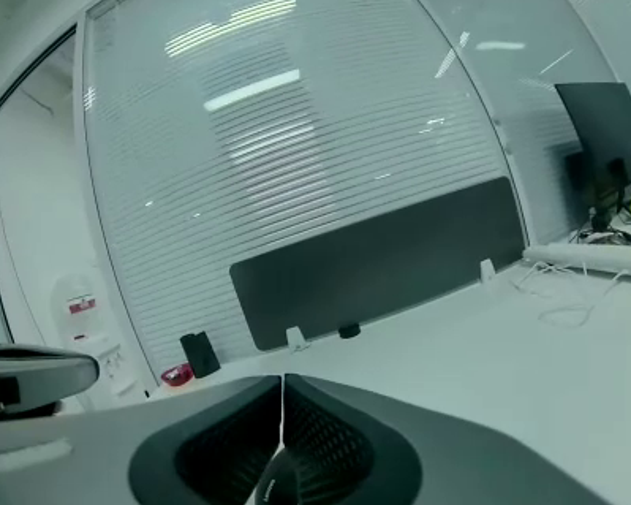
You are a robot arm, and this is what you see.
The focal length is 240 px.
Tell me how far into the scene pixel (258, 45) sits, measured from the camera. Report lengths in cm.
roughly 57.8 centimetres
Depth reading at pixel (70, 342) (cm)?
roughly 110.7 centimetres
Looking at this photo, what's the depth of pixel (326, 349) (cm)?
roughly 53.2 centimetres
Find the real distance, not the image one, between pixel (258, 45) and pixel (331, 205). Report lengths in cm.
roughly 54.2 centimetres
